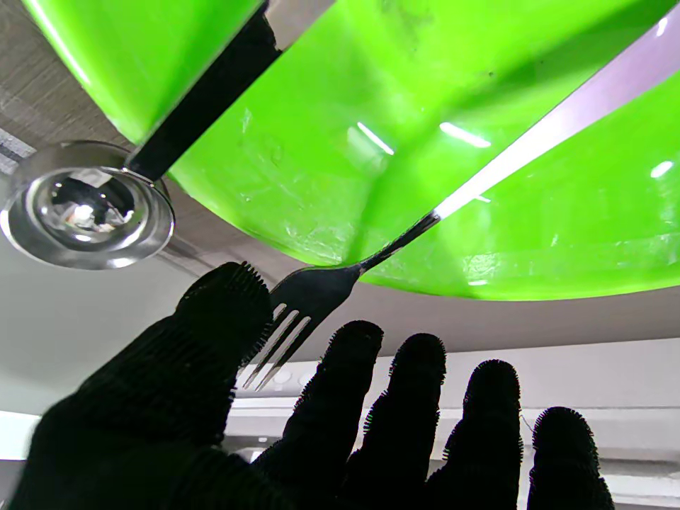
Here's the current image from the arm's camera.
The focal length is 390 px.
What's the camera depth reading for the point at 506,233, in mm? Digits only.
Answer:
127
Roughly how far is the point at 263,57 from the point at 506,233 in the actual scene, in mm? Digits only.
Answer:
92
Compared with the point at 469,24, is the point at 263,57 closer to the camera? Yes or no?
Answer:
Yes
